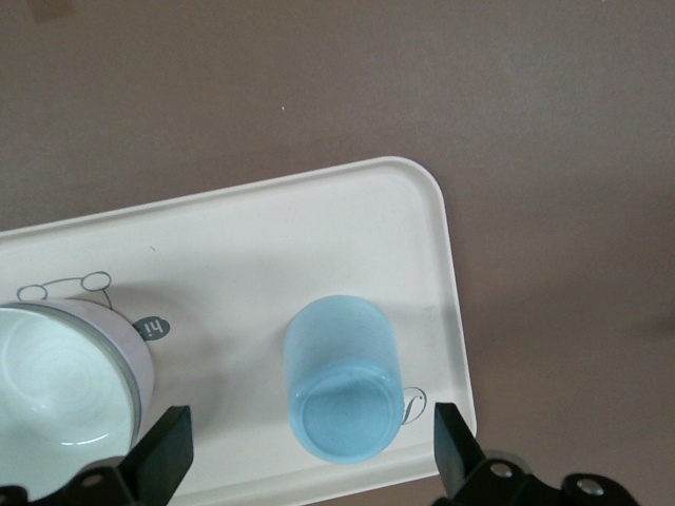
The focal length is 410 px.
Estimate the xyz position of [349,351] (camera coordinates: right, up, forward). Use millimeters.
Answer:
(4, -46, 199)

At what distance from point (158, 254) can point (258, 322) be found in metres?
0.08

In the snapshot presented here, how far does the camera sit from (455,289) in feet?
0.89

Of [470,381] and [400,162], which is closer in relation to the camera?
[400,162]

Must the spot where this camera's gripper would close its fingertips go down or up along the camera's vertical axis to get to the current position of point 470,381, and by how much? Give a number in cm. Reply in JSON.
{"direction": "down", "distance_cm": 2.5}

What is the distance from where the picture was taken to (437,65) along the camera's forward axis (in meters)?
0.25

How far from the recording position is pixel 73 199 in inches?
9.86

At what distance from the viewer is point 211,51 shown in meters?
0.24

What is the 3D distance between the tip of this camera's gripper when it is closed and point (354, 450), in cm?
4.2

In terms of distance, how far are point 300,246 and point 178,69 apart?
0.13m

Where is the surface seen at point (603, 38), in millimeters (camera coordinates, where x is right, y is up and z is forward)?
(165, 138, 255)

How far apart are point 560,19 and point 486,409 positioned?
262mm

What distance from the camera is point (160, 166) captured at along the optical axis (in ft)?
0.82

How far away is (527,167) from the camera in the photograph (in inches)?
10.43

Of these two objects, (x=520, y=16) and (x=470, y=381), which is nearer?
(x=520, y=16)

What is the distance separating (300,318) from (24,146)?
196mm

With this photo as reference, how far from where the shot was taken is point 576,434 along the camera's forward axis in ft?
0.98

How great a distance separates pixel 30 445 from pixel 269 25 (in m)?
0.29

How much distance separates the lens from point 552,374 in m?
0.29

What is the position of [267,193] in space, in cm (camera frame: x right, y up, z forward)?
(-4.6, 4.0, 25.6)

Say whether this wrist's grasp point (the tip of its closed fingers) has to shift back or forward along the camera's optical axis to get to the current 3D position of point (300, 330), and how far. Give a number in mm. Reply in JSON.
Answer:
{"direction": "forward", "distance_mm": 82}

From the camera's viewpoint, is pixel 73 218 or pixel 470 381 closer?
pixel 73 218

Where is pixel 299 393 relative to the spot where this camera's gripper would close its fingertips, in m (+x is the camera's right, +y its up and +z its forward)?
(-0.008, 0.001, 0.019)

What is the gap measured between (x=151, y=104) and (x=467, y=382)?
272 mm

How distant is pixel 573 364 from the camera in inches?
11.40
